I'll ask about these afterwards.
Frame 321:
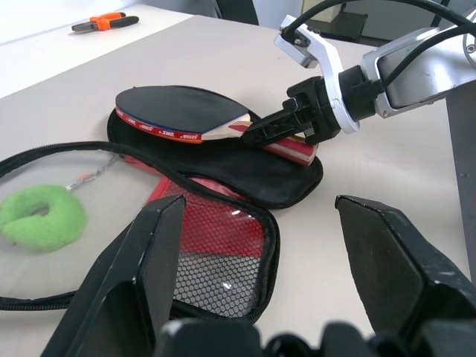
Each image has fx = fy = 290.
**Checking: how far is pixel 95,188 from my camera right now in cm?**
29.7

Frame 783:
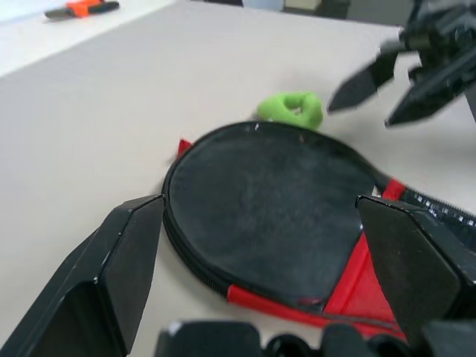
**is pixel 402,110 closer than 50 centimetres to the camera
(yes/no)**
Yes.

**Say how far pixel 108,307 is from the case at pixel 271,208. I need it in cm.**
18.0

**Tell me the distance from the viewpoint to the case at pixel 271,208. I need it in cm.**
23.3

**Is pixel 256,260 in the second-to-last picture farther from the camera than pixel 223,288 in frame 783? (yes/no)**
Yes.

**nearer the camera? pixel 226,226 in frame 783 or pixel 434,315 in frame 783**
pixel 434,315 in frame 783

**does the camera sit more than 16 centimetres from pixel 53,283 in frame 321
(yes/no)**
Yes.

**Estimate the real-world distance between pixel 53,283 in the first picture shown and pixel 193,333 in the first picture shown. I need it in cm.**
22.1

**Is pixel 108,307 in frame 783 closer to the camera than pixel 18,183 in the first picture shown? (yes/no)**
Yes.

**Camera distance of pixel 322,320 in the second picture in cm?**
16.9

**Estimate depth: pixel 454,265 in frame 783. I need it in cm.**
6.1

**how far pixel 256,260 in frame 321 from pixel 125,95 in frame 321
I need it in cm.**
27.8

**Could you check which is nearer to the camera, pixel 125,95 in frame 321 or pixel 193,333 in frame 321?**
pixel 193,333 in frame 321

